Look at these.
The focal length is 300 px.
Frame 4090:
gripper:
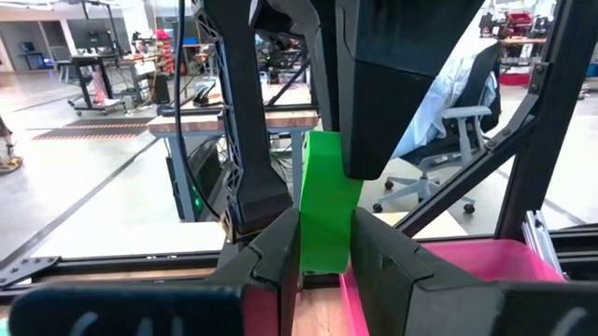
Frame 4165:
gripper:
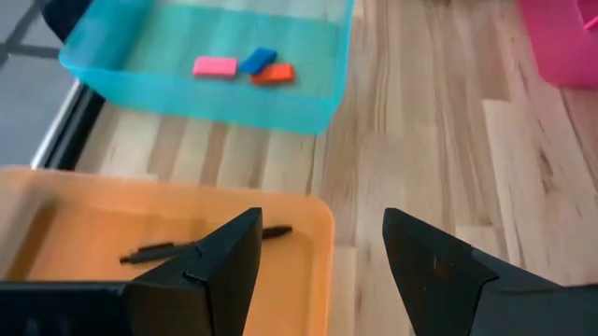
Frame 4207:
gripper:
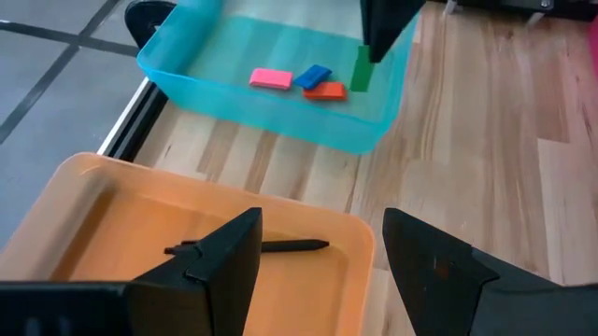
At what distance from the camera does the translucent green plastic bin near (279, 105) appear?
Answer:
Depth: 0.29 m.
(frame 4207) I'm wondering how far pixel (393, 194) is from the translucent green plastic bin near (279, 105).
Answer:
Estimated: 0.14 m.
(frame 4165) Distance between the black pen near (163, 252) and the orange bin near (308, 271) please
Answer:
It's about 0.13 m.
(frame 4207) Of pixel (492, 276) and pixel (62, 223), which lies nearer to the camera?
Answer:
I'd say pixel (492, 276).
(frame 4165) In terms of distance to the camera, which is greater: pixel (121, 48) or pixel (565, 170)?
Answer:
Pixel (121, 48) sits farther back.
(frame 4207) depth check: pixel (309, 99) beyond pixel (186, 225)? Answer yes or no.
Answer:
yes
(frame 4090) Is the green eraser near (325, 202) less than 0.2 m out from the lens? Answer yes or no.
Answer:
yes
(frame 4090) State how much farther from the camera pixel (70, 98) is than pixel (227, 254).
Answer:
The gap is 4.59 m.
